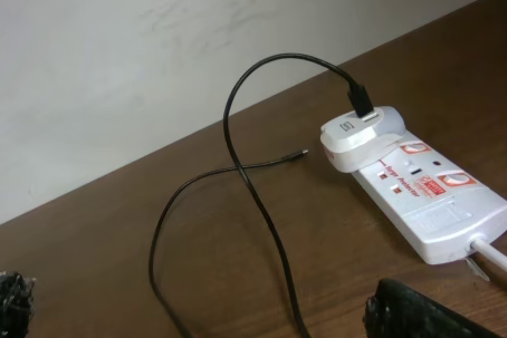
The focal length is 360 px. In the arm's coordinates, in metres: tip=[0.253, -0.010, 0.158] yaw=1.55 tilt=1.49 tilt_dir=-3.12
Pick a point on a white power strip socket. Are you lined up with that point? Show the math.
White power strip socket: pixel (440, 205)
Where the gripper would land if it went straight down: below the image
Offset right in the image ≈ 0.119 m
Offset up in the image ≈ 0.148 m
Image right, in the arm's axes = (cos(yaw), sin(yaw)) = (cos(1.55), sin(1.55)) = (0.021, 1.000)
Image up, in the arm's axes = (-sin(yaw), cos(yaw)) = (-1.000, 0.021)
Move = offset right × image right + offset up × image up = 0.119 × (0.021, 1.000) + 0.148 × (-1.000, 0.021) = (-0.146, 0.122) m
New position = tip + move = (0.253, -0.010) + (-0.146, 0.122) = (0.107, 0.112) m
Distance to move = √((-0.146)² + 0.122²) = 0.190 m
Lined up (within 0.02 m)? 0.190 ≥ 0.02, so no
